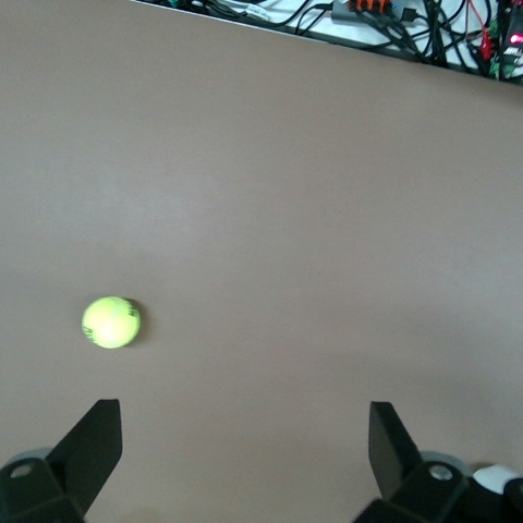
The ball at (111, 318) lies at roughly 21.5 inches from the camera.
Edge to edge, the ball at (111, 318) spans 2.6 inches.
